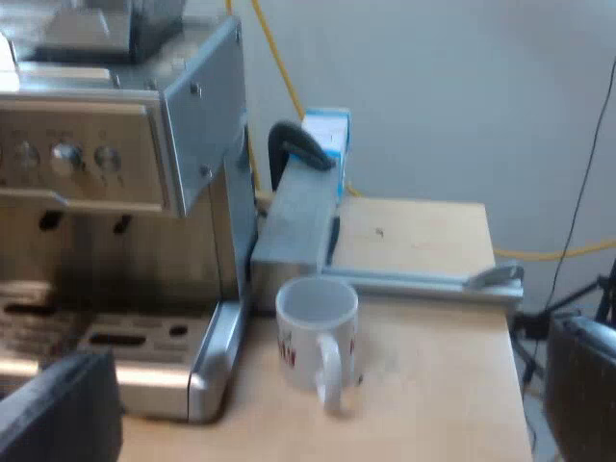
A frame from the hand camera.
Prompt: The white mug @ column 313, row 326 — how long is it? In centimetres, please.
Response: 12.9 centimetres or so.

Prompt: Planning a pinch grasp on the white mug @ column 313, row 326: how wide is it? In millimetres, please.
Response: Around 79 millimetres across.

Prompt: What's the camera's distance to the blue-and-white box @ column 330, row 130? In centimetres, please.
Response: It's 99.2 centimetres away.

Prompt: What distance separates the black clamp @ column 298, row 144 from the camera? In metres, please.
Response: 0.875 metres, roughly.

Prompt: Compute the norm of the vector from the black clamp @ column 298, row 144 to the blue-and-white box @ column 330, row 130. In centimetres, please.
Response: Looks like 13.5 centimetres.

